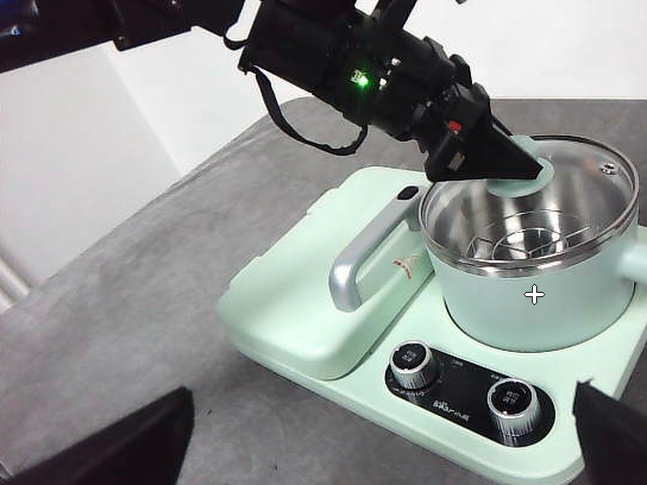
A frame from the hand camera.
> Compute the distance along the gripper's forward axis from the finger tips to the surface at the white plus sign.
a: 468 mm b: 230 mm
b
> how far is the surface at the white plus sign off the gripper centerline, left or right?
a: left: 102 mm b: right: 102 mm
b
